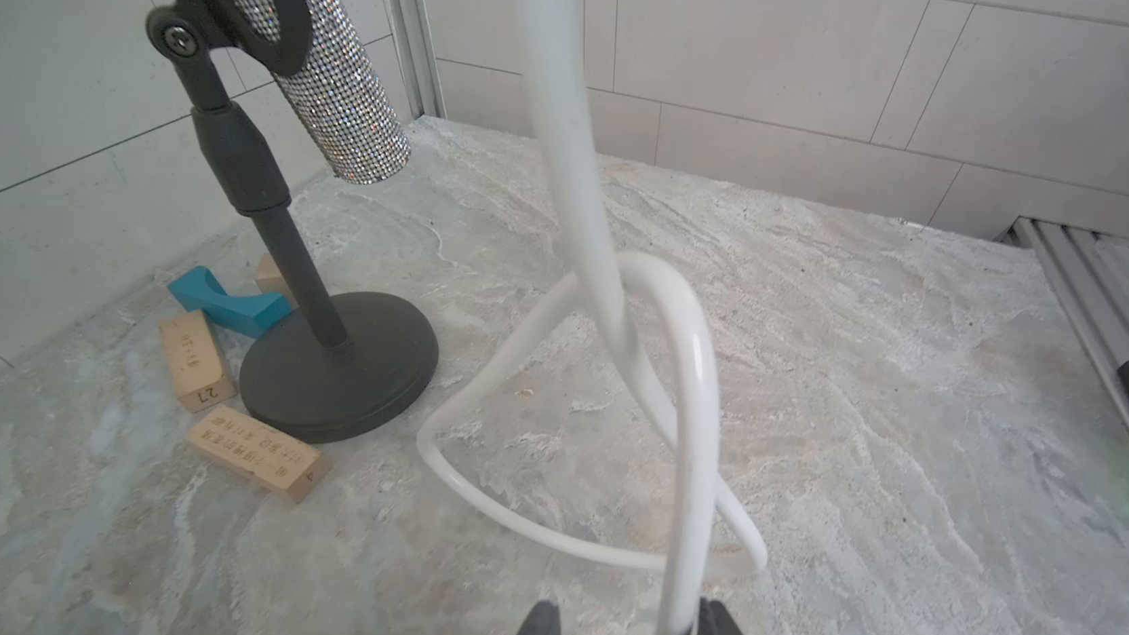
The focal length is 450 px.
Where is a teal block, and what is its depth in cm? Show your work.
Position in the image: (226, 306)
Edges: (171, 282), (279, 320)
Size in pixels = √((279 − 171)² + (320 − 282)²) = 114 px
True size ≈ 8.0 cm
Distance = focal length × true size ÷ size in pixels = 450 × 8.0 ÷ 114 = 31.6 cm
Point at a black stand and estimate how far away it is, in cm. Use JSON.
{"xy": [335, 367], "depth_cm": 28.2}
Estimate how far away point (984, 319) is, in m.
0.384
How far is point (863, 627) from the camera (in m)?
0.223
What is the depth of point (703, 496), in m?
0.081
